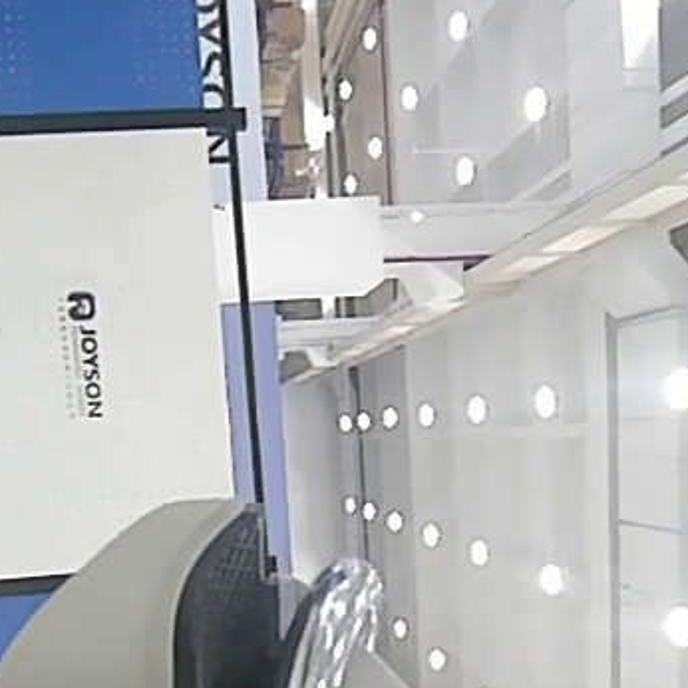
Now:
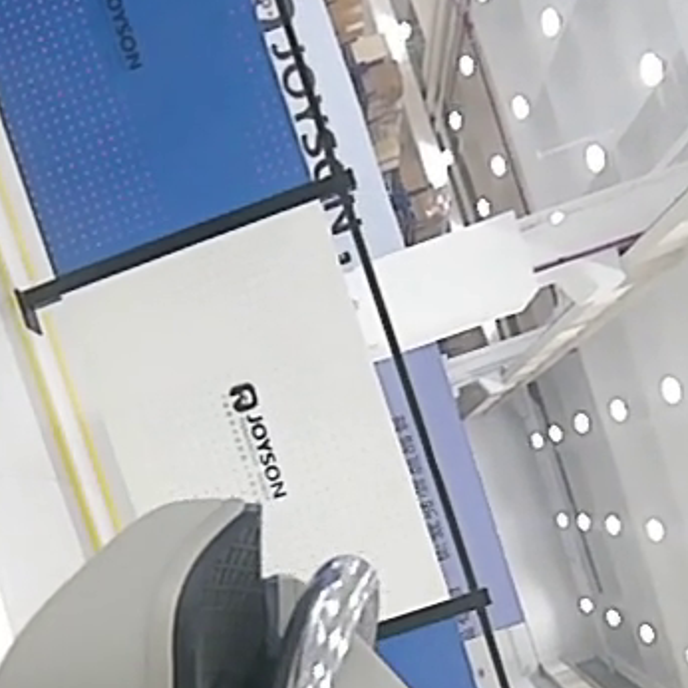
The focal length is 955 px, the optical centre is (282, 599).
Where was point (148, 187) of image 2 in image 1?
[30, 56]
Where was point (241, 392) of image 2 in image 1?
[80, 300]
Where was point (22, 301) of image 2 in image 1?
out of view
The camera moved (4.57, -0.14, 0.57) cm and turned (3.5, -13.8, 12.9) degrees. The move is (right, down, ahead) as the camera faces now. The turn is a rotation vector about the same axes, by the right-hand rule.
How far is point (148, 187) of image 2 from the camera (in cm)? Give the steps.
Match in image 1: (30, 56)
Lens distortion: too large to triangulate
Depth ≈ 293.0 cm
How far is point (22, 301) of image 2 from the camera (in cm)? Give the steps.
Match in image 1: out of view, so can't triangulate
Depth ≈ 299.8 cm
